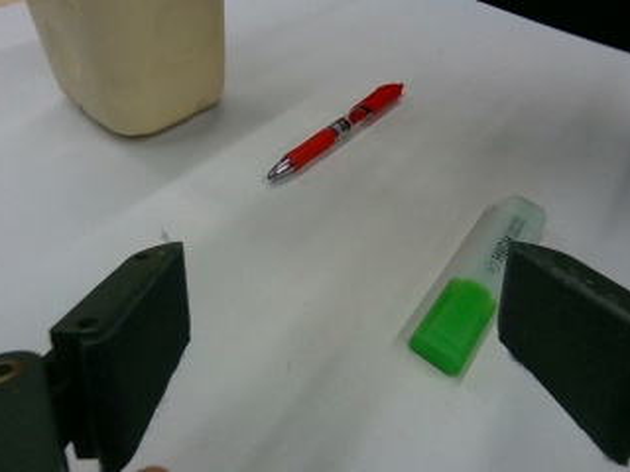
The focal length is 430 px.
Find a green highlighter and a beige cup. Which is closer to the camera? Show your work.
Green highlighter: at (447, 335), depth ≈ 17.6 cm
Beige cup: at (134, 50), depth ≈ 21.0 cm
Comparison: 17.6 < 21.0
Closer to the camera: green highlighter
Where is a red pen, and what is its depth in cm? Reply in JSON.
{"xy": [384, 95], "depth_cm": 30.4}
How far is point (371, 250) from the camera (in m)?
0.22
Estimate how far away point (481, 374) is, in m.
0.18
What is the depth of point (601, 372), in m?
0.07
